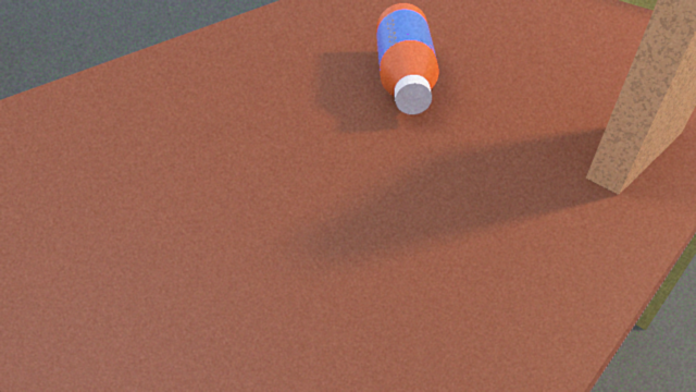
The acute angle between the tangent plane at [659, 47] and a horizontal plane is 90 degrees.
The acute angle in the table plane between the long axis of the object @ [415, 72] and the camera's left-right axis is 90 degrees.
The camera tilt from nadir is 49 degrees.
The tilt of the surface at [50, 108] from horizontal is 0 degrees.
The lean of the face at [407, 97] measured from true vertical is 0 degrees.
